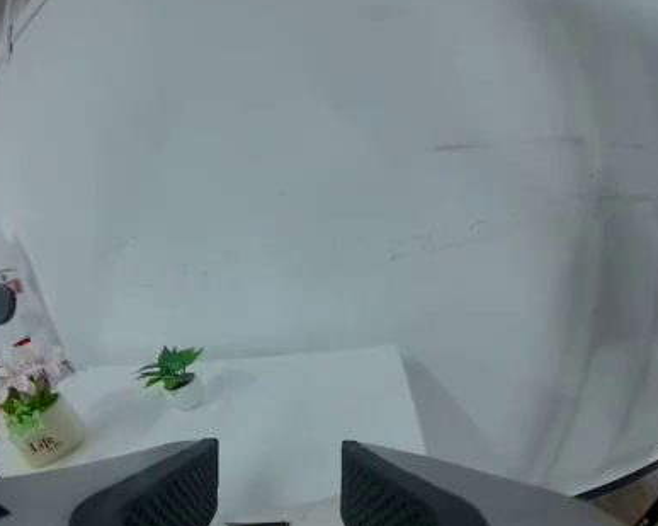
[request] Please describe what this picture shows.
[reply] The picture shows two potted plants on a white surface against a plain, slightly marked white wall, with the dark, textured fingers of a gripper visible at the bottom edge.
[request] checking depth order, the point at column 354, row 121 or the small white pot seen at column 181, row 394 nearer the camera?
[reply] small white pot seen at column 181, row 394
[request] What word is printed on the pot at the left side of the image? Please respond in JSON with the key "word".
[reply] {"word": "Life"}
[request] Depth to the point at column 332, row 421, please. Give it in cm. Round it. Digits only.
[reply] 27
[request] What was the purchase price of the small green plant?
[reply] The price of the plant cannot be determined from the photo.
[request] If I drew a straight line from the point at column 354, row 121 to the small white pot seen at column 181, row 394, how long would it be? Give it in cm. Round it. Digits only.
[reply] 52
